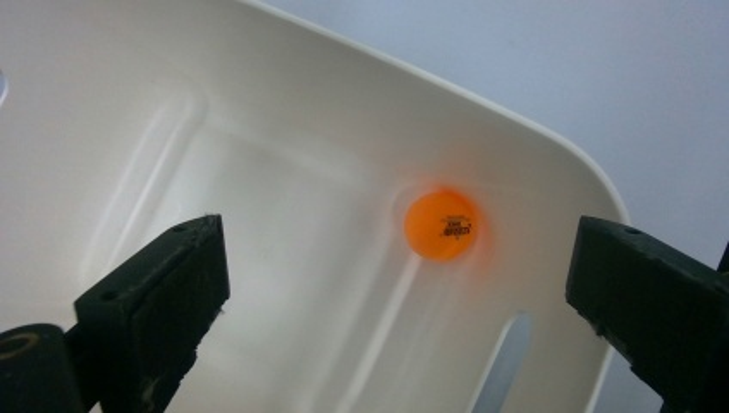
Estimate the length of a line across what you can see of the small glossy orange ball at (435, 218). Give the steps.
Actual size ≈ 4.4 cm
Opposite edges: (417, 200), (467, 250)
Apparent size = sqrt((467 - 417)^2 + (250 - 200)^2) = 71 px
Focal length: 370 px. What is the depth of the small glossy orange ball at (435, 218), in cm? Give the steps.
Distance from the camera = focal length * actual size / apparent size = 370 * 4.4 / 71 = 22.9 cm
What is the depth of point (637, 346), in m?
0.073
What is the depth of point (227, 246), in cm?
25.5
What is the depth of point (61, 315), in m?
0.250
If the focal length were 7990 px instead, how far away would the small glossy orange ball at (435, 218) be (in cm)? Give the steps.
Distance from the camera = focal length * actual size / apparent size = 7990 * 4.4 / 71 = 495.2 cm
